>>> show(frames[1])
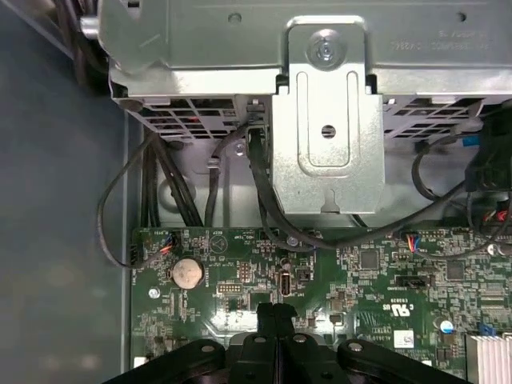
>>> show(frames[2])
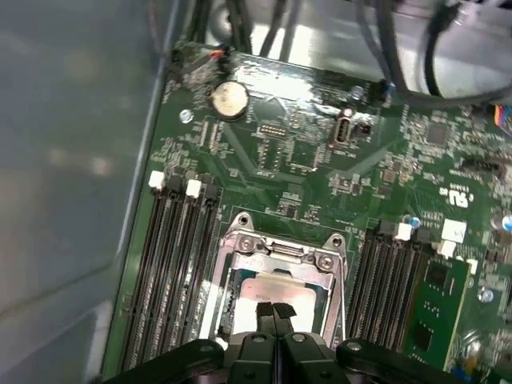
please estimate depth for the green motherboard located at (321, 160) 18.6 centimetres.
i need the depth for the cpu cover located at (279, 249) It's about 18.1 centimetres away.
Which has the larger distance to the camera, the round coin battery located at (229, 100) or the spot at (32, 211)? I think the round coin battery located at (229, 100).
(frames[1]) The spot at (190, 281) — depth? The depth is 21.0 centimetres.
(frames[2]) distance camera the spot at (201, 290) It's about 18.5 centimetres away.
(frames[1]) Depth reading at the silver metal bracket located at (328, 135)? Looks like 13.9 centimetres.
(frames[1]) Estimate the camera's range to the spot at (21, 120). Estimated at 12.1 centimetres.
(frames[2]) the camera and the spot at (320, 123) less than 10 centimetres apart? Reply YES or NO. NO
